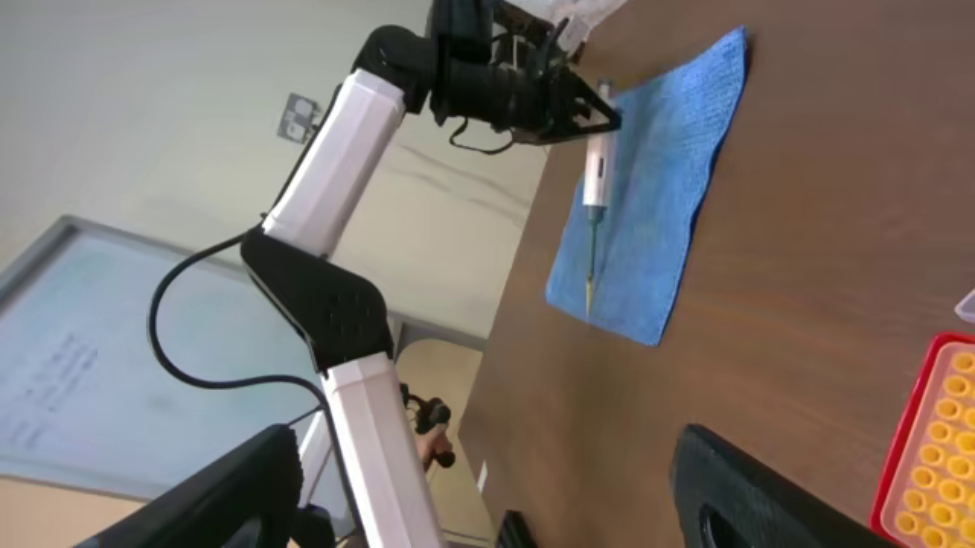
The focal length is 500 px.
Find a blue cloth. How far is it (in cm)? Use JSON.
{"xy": [678, 108], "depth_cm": 53.2}
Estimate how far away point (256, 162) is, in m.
1.562
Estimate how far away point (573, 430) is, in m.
0.553
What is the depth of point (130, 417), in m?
1.113
